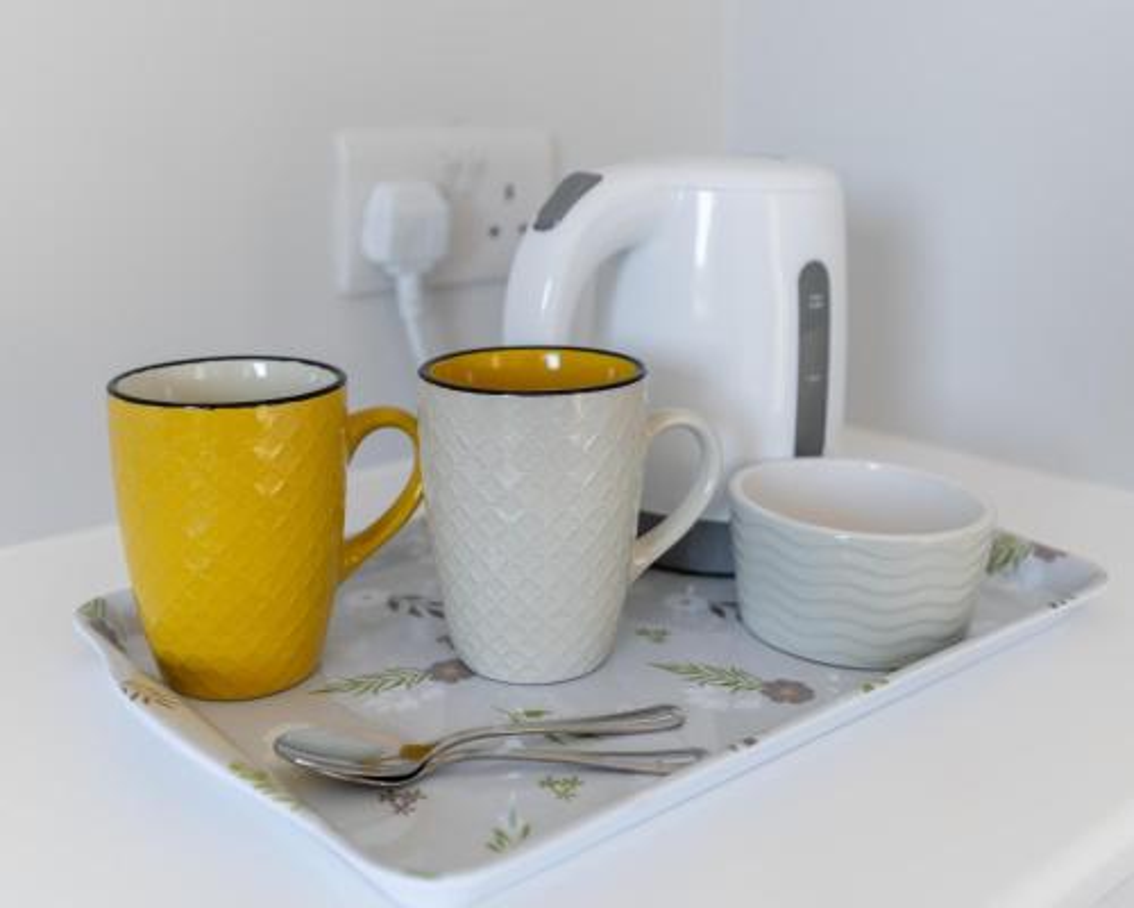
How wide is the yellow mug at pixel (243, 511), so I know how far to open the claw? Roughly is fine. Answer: 12 cm
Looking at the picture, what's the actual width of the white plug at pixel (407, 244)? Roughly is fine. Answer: 4 cm
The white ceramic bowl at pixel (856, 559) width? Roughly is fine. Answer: 9 cm
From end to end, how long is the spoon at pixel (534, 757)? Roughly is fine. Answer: 13 cm
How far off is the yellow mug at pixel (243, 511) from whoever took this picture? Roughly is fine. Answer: 64 cm
